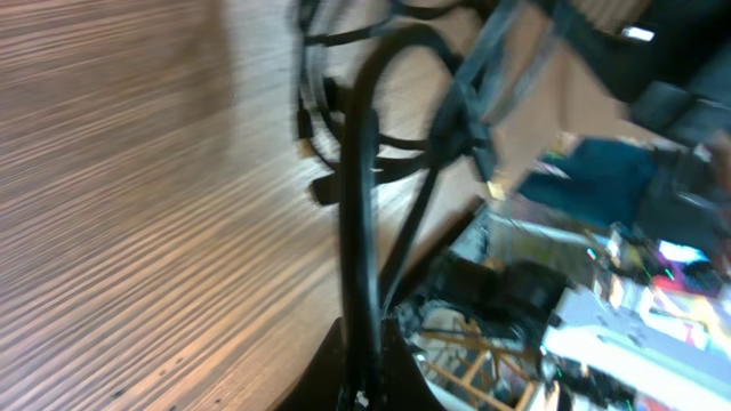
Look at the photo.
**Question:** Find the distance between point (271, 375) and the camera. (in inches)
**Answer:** Roughly 13.1 inches from the viewpoint.

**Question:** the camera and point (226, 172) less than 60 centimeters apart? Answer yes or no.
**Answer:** Yes

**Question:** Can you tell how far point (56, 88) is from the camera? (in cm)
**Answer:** 17.9 centimeters, roughly.

